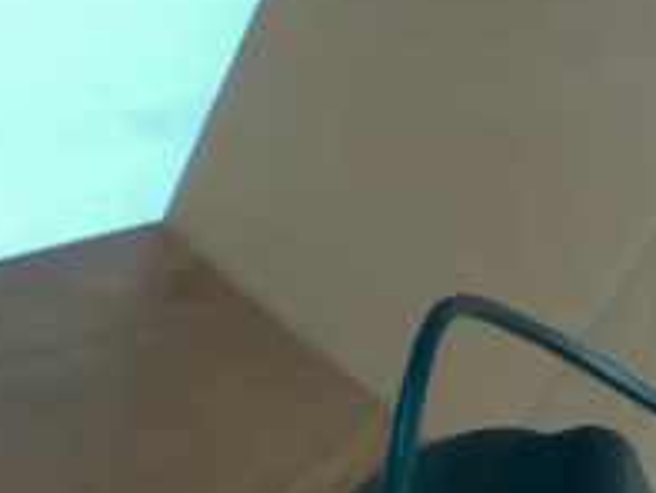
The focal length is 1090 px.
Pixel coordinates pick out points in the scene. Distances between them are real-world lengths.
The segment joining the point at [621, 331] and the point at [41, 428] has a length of 18.5 in.
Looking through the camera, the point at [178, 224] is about 42.8 in away.
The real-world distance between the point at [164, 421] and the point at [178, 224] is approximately 11.6 in.
